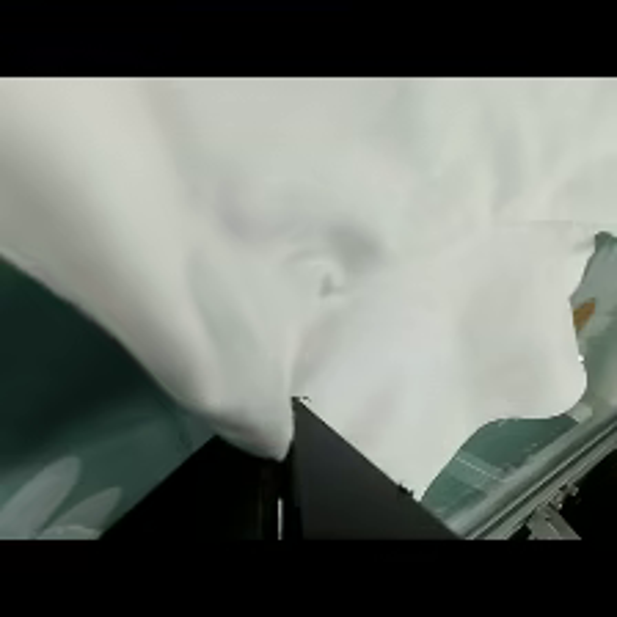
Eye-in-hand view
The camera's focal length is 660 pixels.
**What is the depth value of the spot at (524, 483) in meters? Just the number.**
0.418

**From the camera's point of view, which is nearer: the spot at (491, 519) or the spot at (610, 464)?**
spot at (491, 519)

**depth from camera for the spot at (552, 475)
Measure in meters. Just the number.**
0.455

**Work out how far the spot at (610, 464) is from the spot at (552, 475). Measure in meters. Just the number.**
0.126

